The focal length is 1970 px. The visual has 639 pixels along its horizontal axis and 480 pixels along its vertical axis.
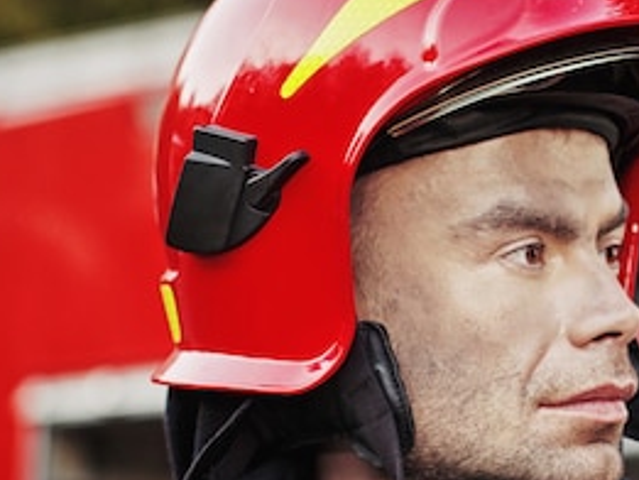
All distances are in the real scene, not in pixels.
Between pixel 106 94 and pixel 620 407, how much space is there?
11.5ft

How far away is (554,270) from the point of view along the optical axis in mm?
1827

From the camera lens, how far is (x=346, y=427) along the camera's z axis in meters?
1.87

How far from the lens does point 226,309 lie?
1.98 metres

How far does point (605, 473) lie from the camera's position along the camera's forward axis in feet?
5.82

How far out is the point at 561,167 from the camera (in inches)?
73.3

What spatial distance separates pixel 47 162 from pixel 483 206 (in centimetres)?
355

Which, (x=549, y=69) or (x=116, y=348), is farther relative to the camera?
(x=116, y=348)

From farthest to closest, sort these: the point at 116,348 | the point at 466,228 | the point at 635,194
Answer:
the point at 116,348
the point at 635,194
the point at 466,228

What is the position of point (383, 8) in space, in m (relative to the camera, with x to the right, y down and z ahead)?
(0.06, -0.22, 1.91)

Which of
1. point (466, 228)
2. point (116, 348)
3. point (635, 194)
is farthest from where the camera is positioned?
point (116, 348)

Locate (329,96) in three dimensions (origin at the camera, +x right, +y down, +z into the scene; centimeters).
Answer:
(1, -14, 188)

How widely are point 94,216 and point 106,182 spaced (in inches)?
3.7

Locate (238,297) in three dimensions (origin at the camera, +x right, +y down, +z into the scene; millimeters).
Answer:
(-81, 57, 1967)

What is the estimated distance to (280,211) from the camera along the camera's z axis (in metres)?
1.91

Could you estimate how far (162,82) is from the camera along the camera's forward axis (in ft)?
16.5

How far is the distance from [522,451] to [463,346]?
4.4 inches

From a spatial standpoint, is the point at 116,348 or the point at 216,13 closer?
the point at 216,13

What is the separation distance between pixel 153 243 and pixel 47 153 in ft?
1.73

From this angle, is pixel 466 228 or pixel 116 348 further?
pixel 116 348

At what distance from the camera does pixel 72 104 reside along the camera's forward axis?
5.26m

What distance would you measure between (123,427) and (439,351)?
3.24m

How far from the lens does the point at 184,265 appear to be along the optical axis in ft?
6.63
